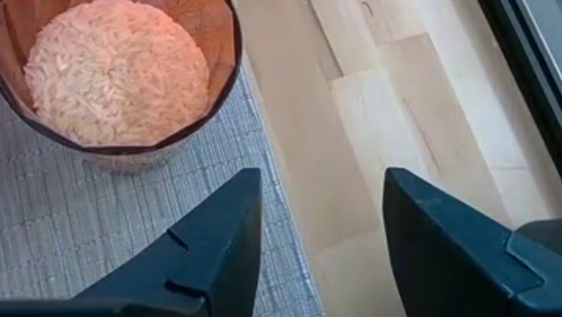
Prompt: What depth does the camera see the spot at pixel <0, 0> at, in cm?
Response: approximately 17.6 centimetres

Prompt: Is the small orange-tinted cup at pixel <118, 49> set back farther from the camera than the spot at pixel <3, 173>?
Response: no

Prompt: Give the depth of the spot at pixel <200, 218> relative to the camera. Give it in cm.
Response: approximately 8.0 centimetres

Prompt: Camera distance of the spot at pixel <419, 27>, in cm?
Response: approximately 35.7 centimetres

